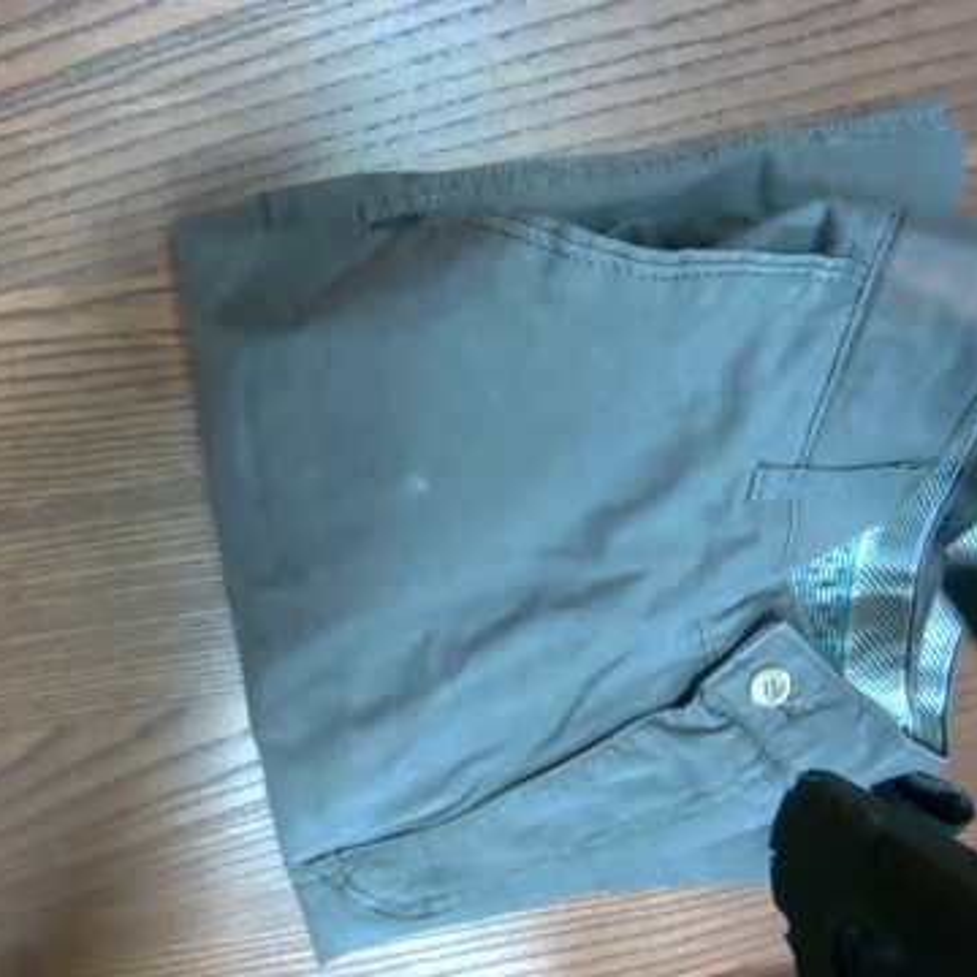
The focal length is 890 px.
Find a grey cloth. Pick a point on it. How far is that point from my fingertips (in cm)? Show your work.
Where the fingertips would meet: pixel (368, 802), depth ≈ 9.5 cm
Grey cloth: pixel (587, 381), depth ≈ 30.4 cm
Ahead = object depth - fingertip depth = 30.4 - 9.5 = 20.9 cm
Right of the fingertips ≈ 7.3 cm
Down from the fingertips ≈ -7.2 cm
Distance = √(ahead² + right² + down²) = √(20.9² + 7.3² + (-7.2)²) = 23.3 cm
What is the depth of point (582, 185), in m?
0.296
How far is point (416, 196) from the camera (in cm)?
29.3
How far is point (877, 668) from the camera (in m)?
0.357
